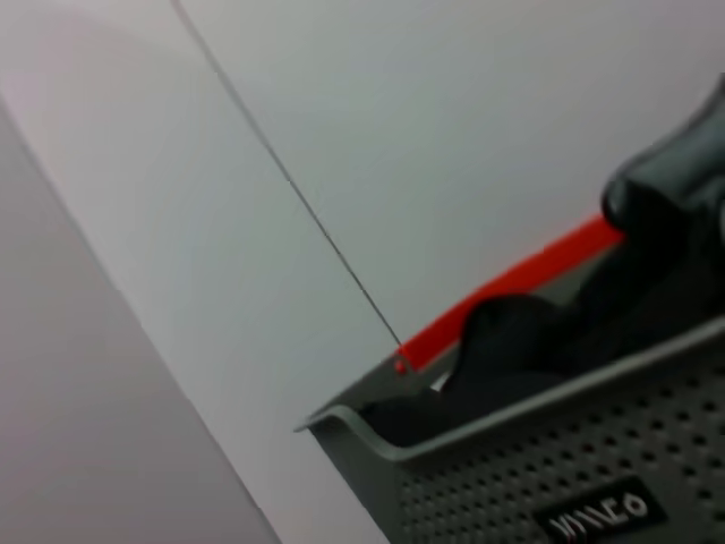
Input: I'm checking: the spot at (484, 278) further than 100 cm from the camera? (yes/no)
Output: no
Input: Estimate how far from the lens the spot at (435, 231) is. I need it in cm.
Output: 61.0 cm
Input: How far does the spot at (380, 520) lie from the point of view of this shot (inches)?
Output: 14.9 in
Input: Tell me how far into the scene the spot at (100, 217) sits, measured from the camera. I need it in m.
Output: 0.896 m
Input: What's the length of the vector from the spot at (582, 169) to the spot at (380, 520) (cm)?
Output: 30.1 cm
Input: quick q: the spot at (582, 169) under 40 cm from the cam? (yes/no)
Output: no
